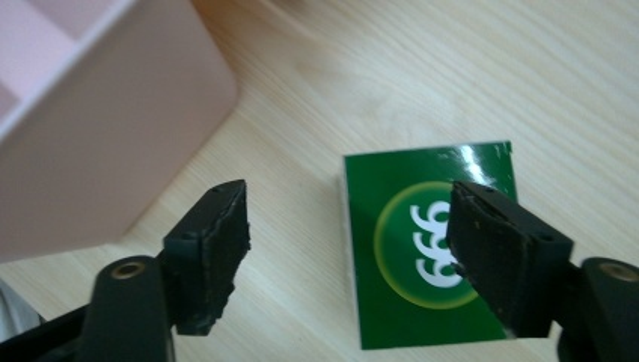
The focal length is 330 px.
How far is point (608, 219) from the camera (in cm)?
21.4
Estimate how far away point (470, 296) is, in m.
0.14
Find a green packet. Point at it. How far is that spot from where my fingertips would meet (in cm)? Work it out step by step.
Where the fingertips would meet: pixel (345, 200), depth ≈ 11.2 cm
Green packet: pixel (422, 308), depth ≈ 14.0 cm
Ahead = object depth − fingertip depth = 14.0 − 11.2 = 2.8 cm
Right of the fingertips ≈ 3.5 cm
Down from the fingertips ≈ 4.8 cm
Distance = √(ahead² + right² + down²) = √(2.8² + 3.5² + 4.8²) = 6.6 cm
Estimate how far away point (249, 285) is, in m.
0.21
